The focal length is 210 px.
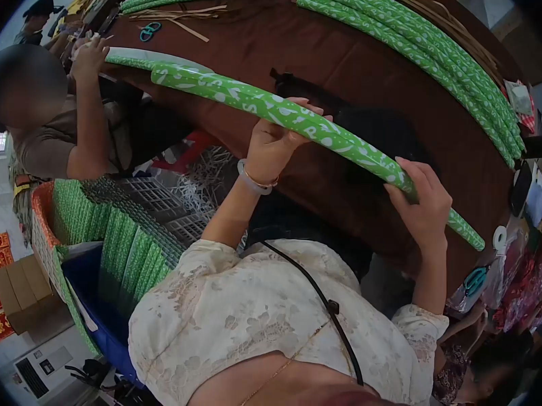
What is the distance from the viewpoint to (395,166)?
0.721 feet

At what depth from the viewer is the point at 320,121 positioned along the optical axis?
19.9 centimetres

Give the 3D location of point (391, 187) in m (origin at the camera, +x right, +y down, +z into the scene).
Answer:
(0.157, -0.021, 0.238)

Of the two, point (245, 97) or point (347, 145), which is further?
point (347, 145)

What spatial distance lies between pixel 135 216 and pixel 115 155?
0.34m

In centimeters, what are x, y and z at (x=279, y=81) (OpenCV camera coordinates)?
(1.8, -24.9, 37.2)

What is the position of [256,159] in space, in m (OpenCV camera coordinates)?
(-0.018, -0.056, 0.262)

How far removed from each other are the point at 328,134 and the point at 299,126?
0.105ft

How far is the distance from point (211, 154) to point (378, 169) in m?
1.20

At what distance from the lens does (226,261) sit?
30.3cm

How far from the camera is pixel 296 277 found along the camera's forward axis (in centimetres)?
25.6

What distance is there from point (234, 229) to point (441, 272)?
13.53 inches

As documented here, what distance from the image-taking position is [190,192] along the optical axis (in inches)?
51.17

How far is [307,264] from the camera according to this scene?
0.35 m

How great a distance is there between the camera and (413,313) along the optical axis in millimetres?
287

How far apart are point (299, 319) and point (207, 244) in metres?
0.21

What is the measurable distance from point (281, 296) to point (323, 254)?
0.17 meters

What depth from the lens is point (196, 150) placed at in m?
1.25

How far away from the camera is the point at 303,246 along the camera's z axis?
1.174 ft
